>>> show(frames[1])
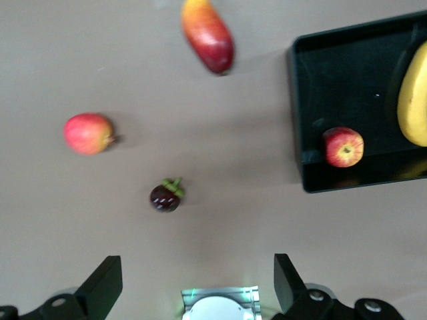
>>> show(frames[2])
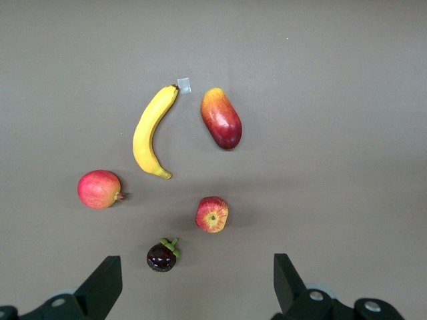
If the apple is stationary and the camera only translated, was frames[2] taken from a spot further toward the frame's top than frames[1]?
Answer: yes
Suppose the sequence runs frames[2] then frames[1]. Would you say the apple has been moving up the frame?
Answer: yes
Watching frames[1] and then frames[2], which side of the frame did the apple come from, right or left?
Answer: right
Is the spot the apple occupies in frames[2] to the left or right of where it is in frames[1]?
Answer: left
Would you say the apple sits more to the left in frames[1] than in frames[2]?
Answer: no
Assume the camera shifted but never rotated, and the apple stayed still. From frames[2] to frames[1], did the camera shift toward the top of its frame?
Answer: no
